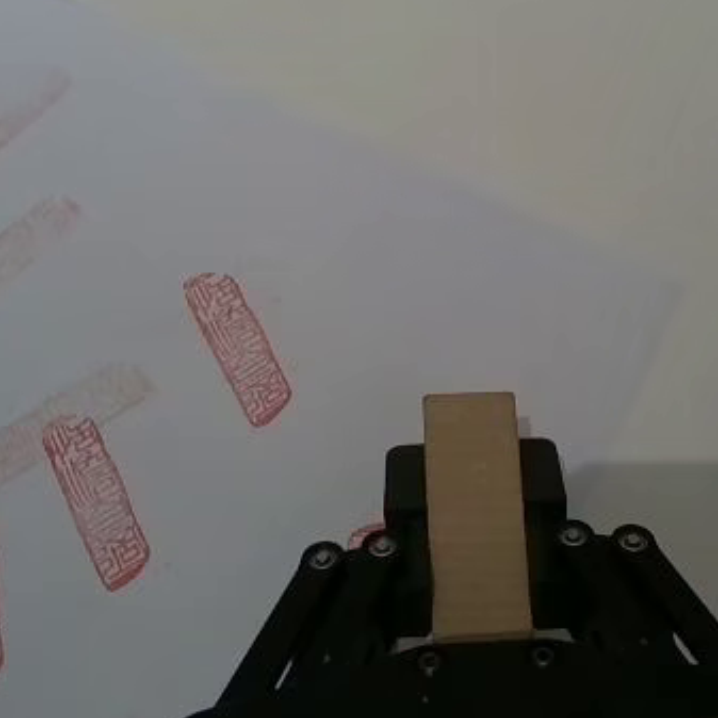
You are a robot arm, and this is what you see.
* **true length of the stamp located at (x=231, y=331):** 3.9 cm
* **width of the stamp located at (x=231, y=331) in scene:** 1.2 cm
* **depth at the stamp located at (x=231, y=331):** 19.7 cm
